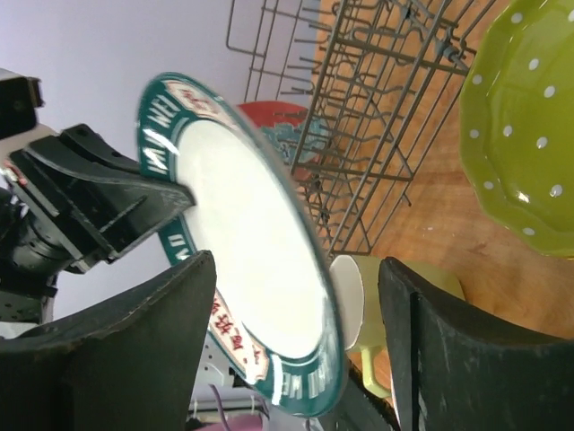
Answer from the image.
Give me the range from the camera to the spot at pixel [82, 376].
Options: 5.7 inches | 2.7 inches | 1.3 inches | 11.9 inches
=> 2.7 inches
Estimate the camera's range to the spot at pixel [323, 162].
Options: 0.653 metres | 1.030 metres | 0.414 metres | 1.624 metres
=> 0.653 metres
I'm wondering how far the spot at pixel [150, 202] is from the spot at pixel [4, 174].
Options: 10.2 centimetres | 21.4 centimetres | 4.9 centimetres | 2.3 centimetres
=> 10.2 centimetres
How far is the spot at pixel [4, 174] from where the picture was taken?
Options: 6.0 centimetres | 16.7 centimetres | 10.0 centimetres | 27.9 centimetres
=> 27.9 centimetres
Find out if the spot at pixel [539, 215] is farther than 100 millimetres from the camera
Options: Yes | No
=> Yes
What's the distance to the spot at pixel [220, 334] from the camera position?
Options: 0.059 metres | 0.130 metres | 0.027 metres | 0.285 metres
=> 0.285 metres
